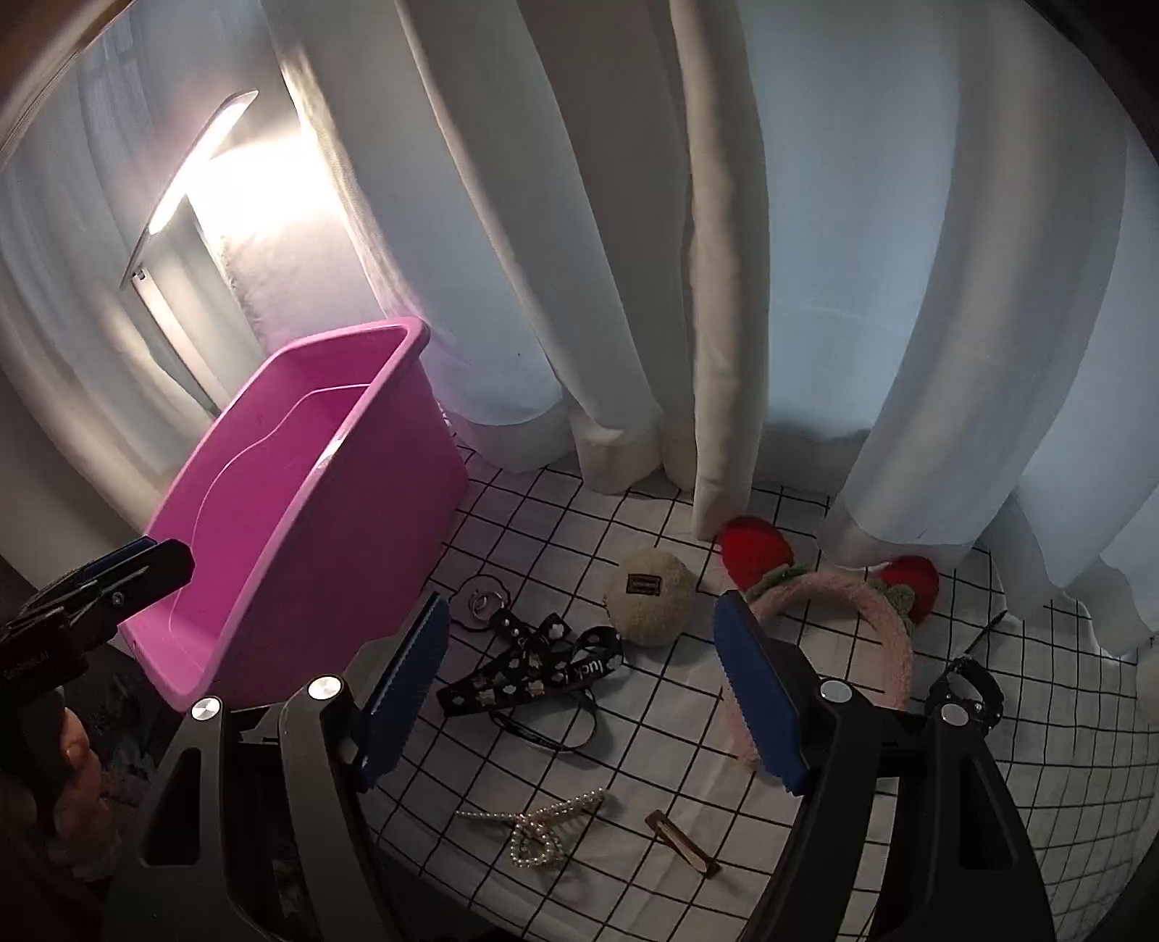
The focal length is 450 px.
### how wide the beige plush ball at pixel x=650, y=590 is? I need it in centimetres. Reply in plain English.
6.4 centimeters

### Tell me which of the pink bin at pixel x=311, y=508 and the beige plush ball at pixel x=650, y=590 is more distant from the lens. Reply in plain English.
The beige plush ball, by depth.

